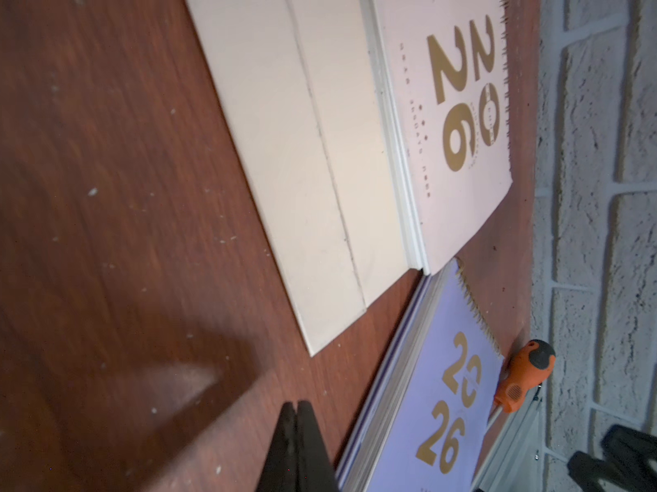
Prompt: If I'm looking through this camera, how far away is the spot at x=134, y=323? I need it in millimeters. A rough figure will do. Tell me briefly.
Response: 75 millimeters from the camera.

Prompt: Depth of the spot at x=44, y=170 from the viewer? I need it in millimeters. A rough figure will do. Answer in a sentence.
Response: It's 59 millimeters away.

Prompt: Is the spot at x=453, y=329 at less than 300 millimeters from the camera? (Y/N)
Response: Y

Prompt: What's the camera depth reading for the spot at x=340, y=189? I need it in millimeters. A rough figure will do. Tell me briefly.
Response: About 124 millimeters from the camera.

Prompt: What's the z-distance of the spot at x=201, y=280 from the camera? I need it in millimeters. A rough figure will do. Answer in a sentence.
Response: It's 87 millimeters away.

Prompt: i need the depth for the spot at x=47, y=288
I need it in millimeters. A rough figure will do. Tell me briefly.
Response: Roughly 61 millimeters.

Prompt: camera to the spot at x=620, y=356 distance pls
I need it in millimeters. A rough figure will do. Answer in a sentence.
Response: Its depth is about 373 millimeters.

